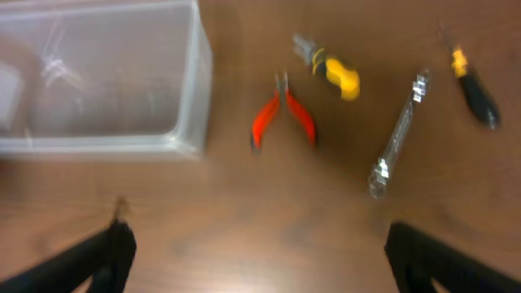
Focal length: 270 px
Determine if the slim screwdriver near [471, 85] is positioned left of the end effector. No
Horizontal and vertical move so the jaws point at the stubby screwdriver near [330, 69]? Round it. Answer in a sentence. The sideways and vertical offset from the gripper's axis to the stubby screwdriver near [330, 69] is 9 cm to the right and 2 cm up.
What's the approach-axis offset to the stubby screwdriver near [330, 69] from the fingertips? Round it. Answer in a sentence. Ignoring sideways offset, the stubby screwdriver near [330, 69] is ahead of the fingertips along the approach axis by 27 cm.
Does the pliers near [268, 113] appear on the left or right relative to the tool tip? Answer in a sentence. For alignment with the pliers near [268, 113], the direction of travel is right.
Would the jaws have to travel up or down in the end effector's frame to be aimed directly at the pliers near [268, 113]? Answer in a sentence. To aim directly at the pliers near [268, 113], the end effector must shift, in its own frame, down.
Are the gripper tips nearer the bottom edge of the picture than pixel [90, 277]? No.
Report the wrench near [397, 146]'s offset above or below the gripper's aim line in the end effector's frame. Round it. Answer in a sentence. The up/down offset of the wrench near [397, 146] from the tool axis, in the gripper's own frame, is 6 cm down.
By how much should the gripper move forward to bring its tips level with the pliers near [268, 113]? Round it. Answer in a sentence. The remaining forward travel before the fingers are even with the pliers near [268, 113] is 27 cm.
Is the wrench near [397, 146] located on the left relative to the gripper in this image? No
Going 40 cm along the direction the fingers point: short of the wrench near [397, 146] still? No
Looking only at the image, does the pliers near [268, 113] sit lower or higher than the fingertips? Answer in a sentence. The pliers near [268, 113] is higher in the image.
